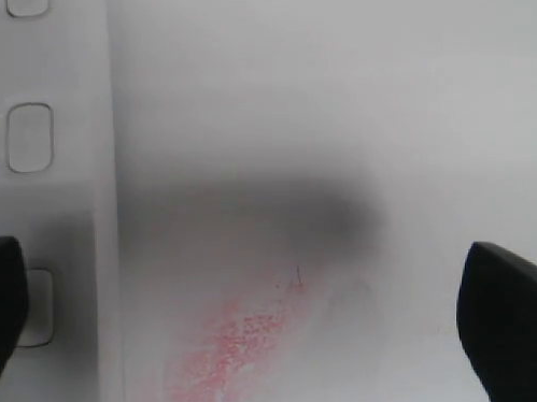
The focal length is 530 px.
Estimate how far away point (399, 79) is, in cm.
16.1
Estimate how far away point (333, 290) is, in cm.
15.1
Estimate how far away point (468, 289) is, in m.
0.118
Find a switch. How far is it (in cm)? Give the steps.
Location: (30, 120)
Edges: (29, 103), (29, 172)
Span in pixels = 172 - 103 = 69 px
True span ≈ 1.7 cm
Distance from the camera = focal length · true span / span in pixels = 530 · 1.7 / 69 = 13.1 cm
